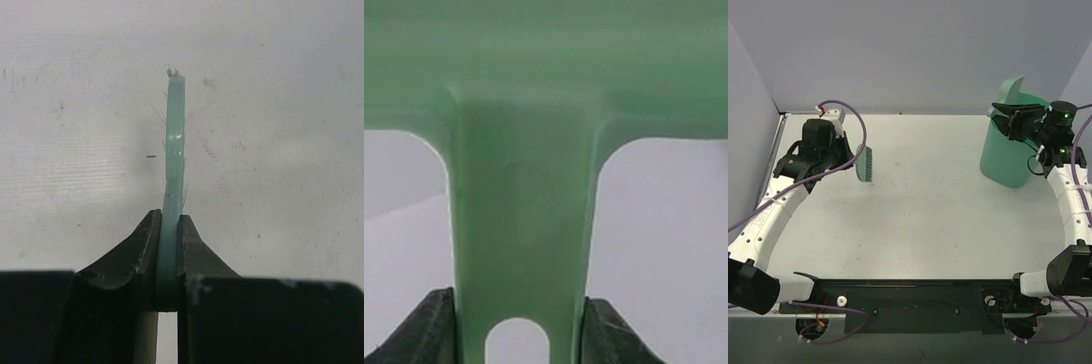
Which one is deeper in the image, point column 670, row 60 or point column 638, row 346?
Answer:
point column 670, row 60
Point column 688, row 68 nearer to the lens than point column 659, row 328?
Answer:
yes
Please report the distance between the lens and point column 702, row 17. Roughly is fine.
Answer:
13 centimetres
